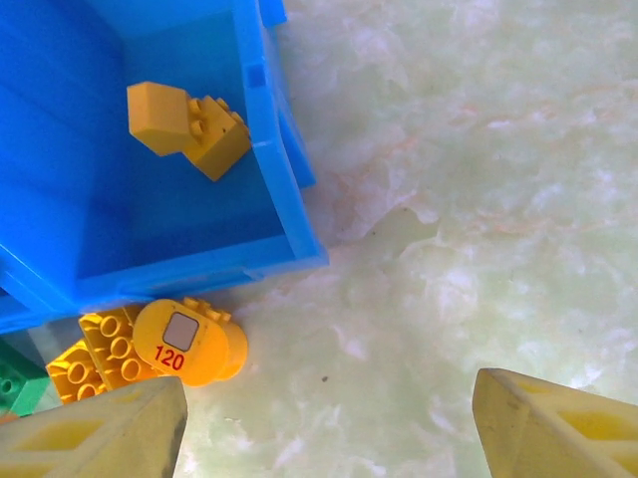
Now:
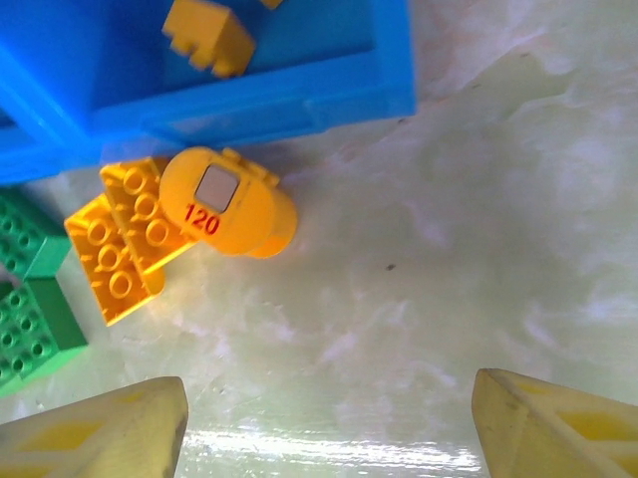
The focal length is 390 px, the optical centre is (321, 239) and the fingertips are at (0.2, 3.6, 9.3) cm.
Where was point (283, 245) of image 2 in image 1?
[238, 368]
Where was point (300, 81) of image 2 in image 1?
[238, 255]
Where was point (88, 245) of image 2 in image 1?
[68, 385]
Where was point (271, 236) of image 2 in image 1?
[227, 364]
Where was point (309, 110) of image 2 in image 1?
[247, 274]
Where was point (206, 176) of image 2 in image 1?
[171, 323]
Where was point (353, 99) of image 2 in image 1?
[277, 265]
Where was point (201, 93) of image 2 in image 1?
[163, 265]
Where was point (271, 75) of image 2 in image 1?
[216, 251]
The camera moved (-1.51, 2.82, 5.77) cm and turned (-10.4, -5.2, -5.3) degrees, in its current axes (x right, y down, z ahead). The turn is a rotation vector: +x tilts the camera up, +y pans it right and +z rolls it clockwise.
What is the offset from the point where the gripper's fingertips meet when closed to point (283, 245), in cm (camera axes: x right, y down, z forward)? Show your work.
In image 1: (238, 368)
Lens distortion: small
Without the rotation = (238, 368) rotated by (10.4, 5.2, 5.3) degrees = (269, 286)
Parallax in y = 286 - 245 = 41 px
Pixels from centre = 286 - 239 = 47 px
Depth = (focal length · move down - pixels from centre · move ahead) / parallax = (390 · 2.82 - 47 · 5.77) / 41 = (1099.8 - 271.19) / 41 = 828.61 / 41 = 20.2 cm
Right of the camera = (x - centre x) · depth / focal length = (283 - 321) · 20.2 / 390 = -2.0 cm
Down from the camera = (y - centre y) · depth / focal length = (245 - 239) · 20.2 / 390 = 0.3 cm
From the fingertips = (right, down, depth) - fingertips = (-2.0, 0.3, 20.2) - (0.2, 3.6, 9.3) = (-2.2, -3.3, 10.9) cm
Between the fingers? no
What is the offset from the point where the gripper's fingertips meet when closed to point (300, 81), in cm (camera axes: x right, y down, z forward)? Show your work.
In image 1: (238, 255)
Lens distortion: small
Without the rotation = (238, 255) rotated by (10.4, 5.2, 5.3) degrees = (276, 178)
Parallax in y = 178 - 81 = 97 px
Pixels from centre = 178 - 239 = -61 px
Depth = (focal length · move down - pixels from centre · move ahead) / parallax = (390 · 2.82 - (-61) · 5.77) / 97 = (1099.8 - (-351.97)) / 97 = 1451.77 / 97 = 15.0 cm
Right of the camera = (x - centre x) · depth / focal length = (300 - 321) · 15.0 / 390 = -0.8 cm
Down from the camera = (y - centre y) · depth / focal length = (81 - 239) · 15.0 / 390 = -6.1 cm
From the fingertips = (right, down, depth) - fingertips = (-0.8, -6.1, 15.0) - (0.2, 3.6, 9.3) = (-1.0, -9.7, 5.7) cm
Between the fingers? no
